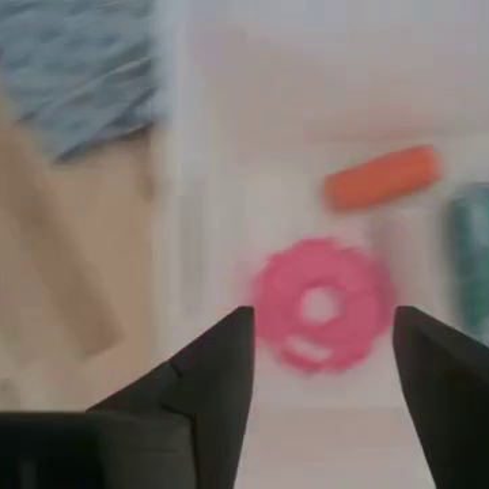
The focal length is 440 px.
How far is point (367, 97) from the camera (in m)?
0.443
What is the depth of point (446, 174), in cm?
43.5
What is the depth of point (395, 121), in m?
0.443
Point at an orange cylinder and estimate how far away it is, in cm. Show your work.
Location: (400, 171)
Endpoints: (325, 199), (438, 160)
Size in the image = √((438 - 325)² + (199 - 160)²) = 120 px
Physical size ≈ 11.2 cm
Depth = focal length × physical size / size in the image = 440 × 11.2 / 120 = 41.1 cm
